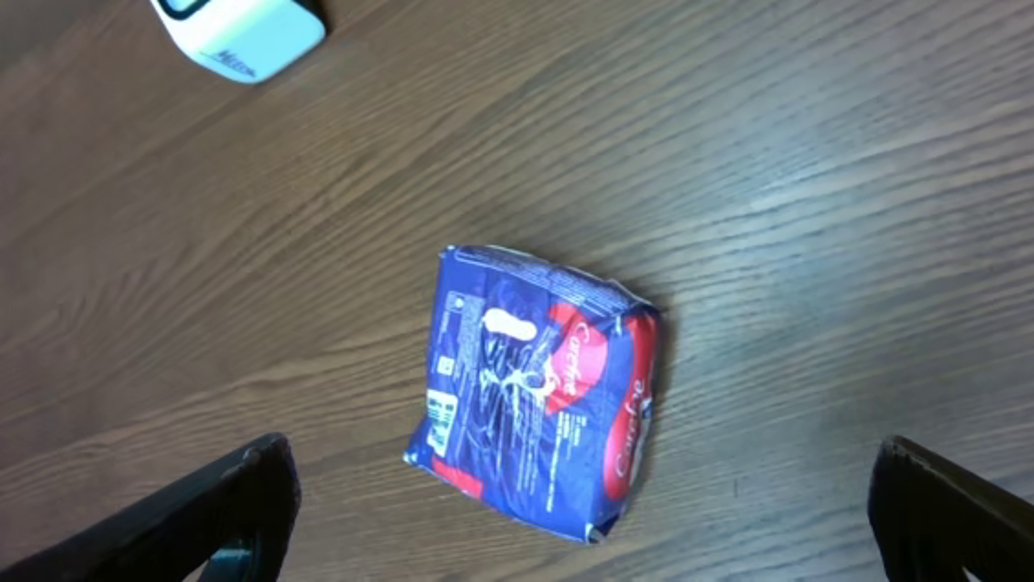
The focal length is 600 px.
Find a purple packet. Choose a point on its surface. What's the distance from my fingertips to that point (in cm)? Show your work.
Where the fingertips would meet: pixel (579, 468), depth ≈ 9.5 cm
Purple packet: pixel (531, 434), depth ≈ 29.1 cm
Ahead = object depth − fingertip depth = 29.1 − 9.5 = 19.6 cm
Right of the fingertips ≈ -2.4 cm
Down from the fingertips ≈ 5.6 cm
Straight-line distance = √(ahead² + right² + down²) = √(19.6² + (-2.4)² + 5.6²) = 20.5 cm
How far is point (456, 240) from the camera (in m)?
0.39
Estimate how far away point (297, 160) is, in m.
0.44
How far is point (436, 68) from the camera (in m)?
0.40
